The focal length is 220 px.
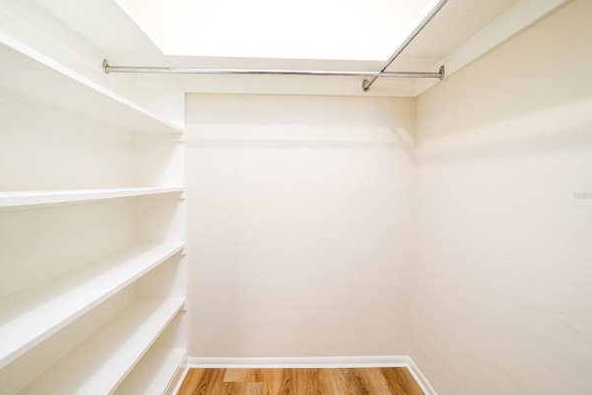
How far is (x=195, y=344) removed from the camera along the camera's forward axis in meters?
1.61

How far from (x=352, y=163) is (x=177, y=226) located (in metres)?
1.33

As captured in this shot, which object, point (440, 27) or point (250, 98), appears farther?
point (250, 98)

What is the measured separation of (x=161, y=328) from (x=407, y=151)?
1951 millimetres

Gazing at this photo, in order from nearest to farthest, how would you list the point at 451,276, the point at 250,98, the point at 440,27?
the point at 440,27 → the point at 451,276 → the point at 250,98

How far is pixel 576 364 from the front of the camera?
2.47 feet

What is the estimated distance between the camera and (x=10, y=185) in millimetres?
808

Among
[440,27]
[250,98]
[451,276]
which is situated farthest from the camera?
[250,98]

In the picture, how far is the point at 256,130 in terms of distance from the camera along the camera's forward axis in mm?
1546

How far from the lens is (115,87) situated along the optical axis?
131cm

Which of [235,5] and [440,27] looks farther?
[235,5]

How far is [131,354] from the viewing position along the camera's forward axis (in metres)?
1.04

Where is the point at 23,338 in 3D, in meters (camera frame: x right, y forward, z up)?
(-0.76, 0.59, -0.39)

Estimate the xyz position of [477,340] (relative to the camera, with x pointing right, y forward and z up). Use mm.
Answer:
(892, 1114, -704)

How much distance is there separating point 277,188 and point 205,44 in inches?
43.6

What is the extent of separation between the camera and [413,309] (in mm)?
1646

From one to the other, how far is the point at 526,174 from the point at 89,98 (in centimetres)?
177

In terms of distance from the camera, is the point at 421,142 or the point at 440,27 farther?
the point at 421,142

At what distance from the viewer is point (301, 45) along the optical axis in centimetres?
152

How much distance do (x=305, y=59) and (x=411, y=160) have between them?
1.02 metres

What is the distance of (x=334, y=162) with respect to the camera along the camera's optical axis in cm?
159

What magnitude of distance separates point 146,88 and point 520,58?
202 cm

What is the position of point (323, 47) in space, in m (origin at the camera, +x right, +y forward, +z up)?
(0.19, 1.55, 1.06)
